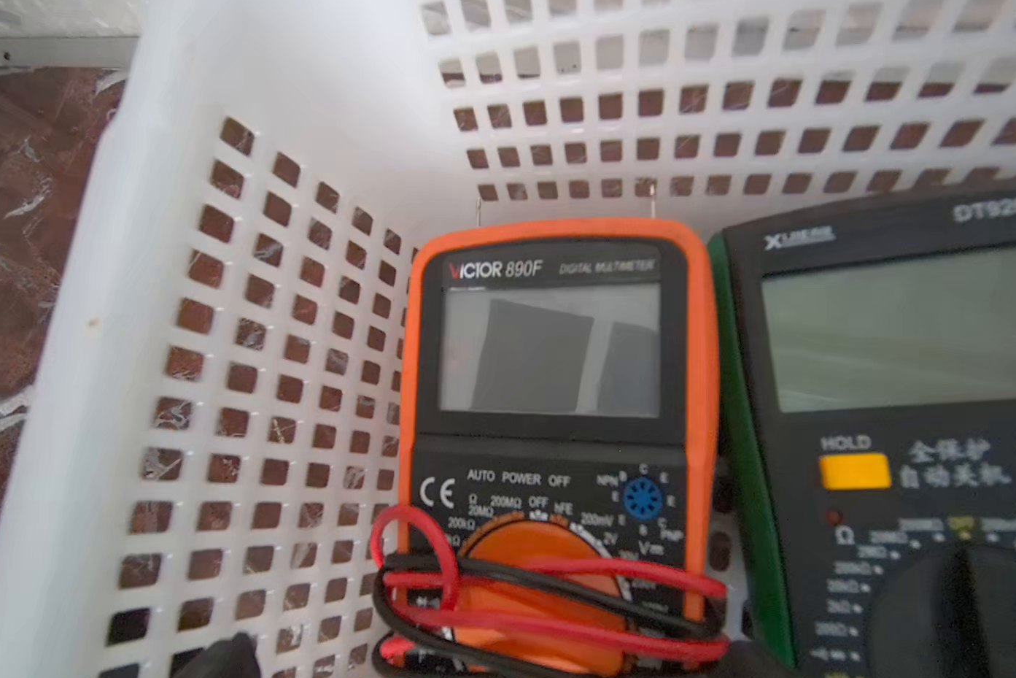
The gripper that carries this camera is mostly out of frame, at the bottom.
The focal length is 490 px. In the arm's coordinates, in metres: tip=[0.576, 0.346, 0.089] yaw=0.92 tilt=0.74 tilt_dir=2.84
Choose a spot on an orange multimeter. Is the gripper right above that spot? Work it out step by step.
Orange multimeter: at (559, 372)
Where the gripper would land: (509, 636)
Gap right in the picture ≈ 0.011 m
Gap up in the picture ≈ 0.058 m
Picture right, in the arm's axes = (cos(yaw), sin(yaw)) = (cos(0.92), sin(0.92)) = (0.606, 0.796)
Picture up, in the arm's axes = (-sin(yaw), cos(yaw)) = (-0.796, 0.606)
Move = gap right × picture right + gap up × picture up = 0.011 × (0.606, 0.796) + 0.058 × (-0.796, 0.606) = (-0.040, 0.044) m
Goal = tip + move = (0.576, 0.346) + (-0.040, 0.044) = (0.536, 0.390) m
Distance to move = √((-0.040)² + 0.044²) = 0.059 m
Lined up (within 0.02 m)? 0.059 ≥ 0.02, so no
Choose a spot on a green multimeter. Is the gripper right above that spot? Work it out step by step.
Green multimeter: at (968, 528)
Where the gripper would land: (509, 636)
Gap right in the picture ≈ 0.097 m
Gap up in the picture ≈ 0.023 m
Picture right, in the arm's axes = (cos(yaw), sin(yaw)) = (cos(0.92), sin(0.92)) = (0.606, 0.796)
Picture up, in the arm's axes = (-sin(yaw), cos(yaw)) = (-0.796, 0.606)
Move = gap right × picture right + gap up × picture up = 0.097 × (0.606, 0.796) + 0.023 × (-0.796, 0.606) = (0.040, 0.091) m
Goal = tip + move = (0.576, 0.346) + (0.040, 0.091) = (0.616, 0.437) m
Distance to move = √(0.040² + 0.091²) = 0.099 m
Lined up (within 0.02 m)? 0.099 ≥ 0.02, so no
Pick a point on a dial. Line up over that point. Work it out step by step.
Dial: at (1002, 667)
Where the gripper would land: (509, 636)
Gap right in the picture ≈ 0.098 m
Gap up in the picture ≈ -0.002 m
Picture right, in the arm's axes = (cos(yaw), sin(yaw)) = (cos(0.92), sin(0.92)) = (0.606, 0.796)
Picture up, in the arm's axes = (-sin(yaw), cos(yaw)) = (-0.796, 0.606)
Move = gap right × picture right + gap up × picture up = 0.098 × (0.606, 0.796) + (-0.002) × (-0.796, 0.606) = (0.061, 0.077) m
Goal = tip + move = (0.576, 0.346) + (0.061, 0.077) = (0.637, 0.423) m
Distance to move = √(0.061² + 0.077²) = 0.098 m
Lined up before the move (within 0.02 m)? 0.098 ≥ 0.02, so no
